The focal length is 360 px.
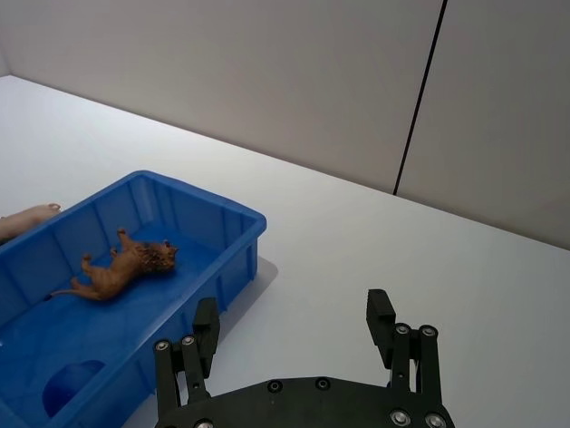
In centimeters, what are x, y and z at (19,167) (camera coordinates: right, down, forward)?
(-41.7, -7.3, 55.1)

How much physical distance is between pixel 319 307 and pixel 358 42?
32.5cm

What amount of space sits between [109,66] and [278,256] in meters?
0.550

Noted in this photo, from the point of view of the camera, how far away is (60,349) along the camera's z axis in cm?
30.8

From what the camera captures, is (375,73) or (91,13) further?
(91,13)

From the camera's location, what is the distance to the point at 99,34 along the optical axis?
0.653m

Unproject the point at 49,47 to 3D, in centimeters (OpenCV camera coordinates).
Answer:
(-50.3, -35.5, 75.0)

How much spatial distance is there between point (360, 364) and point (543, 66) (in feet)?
1.131

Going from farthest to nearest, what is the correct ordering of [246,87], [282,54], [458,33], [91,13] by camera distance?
[91,13] → [246,87] → [282,54] → [458,33]

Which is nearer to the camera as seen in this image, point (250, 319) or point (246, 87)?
point (250, 319)

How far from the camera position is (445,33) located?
39.0cm

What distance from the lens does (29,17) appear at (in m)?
0.731

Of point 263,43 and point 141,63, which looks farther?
point 141,63

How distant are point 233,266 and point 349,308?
0.413ft

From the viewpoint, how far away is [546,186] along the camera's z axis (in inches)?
16.29

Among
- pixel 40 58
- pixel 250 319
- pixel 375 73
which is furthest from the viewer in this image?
pixel 40 58

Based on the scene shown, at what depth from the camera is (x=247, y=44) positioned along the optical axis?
52.6cm

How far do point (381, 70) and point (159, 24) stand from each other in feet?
1.234

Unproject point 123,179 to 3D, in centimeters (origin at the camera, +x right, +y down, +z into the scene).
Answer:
(-17.9, -3.9, 39.4)

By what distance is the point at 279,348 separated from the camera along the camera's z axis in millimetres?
321

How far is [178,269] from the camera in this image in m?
0.386

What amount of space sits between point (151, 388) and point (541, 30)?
479 millimetres

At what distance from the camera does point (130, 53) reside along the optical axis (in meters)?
0.641
